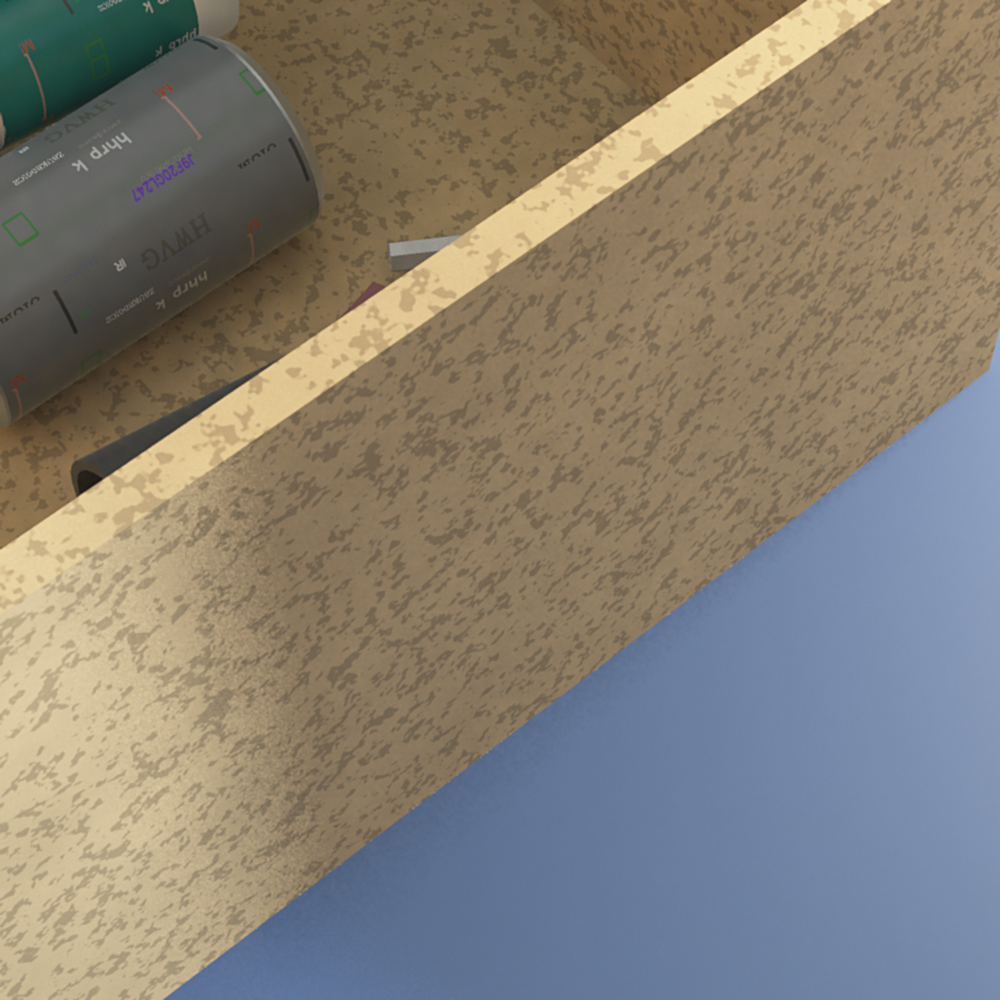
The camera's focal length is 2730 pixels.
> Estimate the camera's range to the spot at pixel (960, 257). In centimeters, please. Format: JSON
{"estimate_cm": 74.2}
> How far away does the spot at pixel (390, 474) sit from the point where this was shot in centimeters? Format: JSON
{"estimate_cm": 60.2}
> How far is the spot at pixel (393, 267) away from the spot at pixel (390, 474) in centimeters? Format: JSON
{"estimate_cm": 24.0}
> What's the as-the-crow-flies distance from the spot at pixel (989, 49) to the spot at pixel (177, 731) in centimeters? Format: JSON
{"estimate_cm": 25.4}
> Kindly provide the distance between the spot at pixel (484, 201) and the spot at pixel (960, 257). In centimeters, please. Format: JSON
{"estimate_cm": 17.2}
